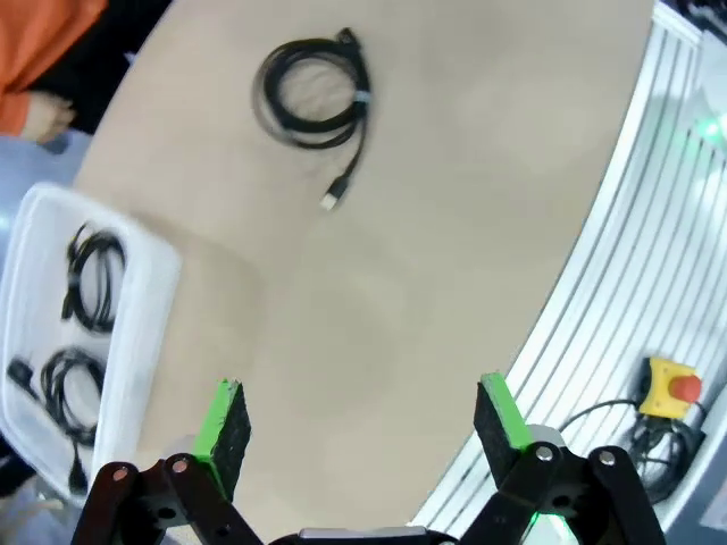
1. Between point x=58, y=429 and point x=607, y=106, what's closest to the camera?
point x=607, y=106
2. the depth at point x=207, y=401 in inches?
17.5
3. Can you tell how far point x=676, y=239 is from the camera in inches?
19.4
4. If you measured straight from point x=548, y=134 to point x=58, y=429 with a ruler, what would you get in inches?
28.2
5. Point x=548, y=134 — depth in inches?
15.2
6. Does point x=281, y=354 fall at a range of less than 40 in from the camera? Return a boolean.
True
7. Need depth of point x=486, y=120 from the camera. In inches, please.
15.6
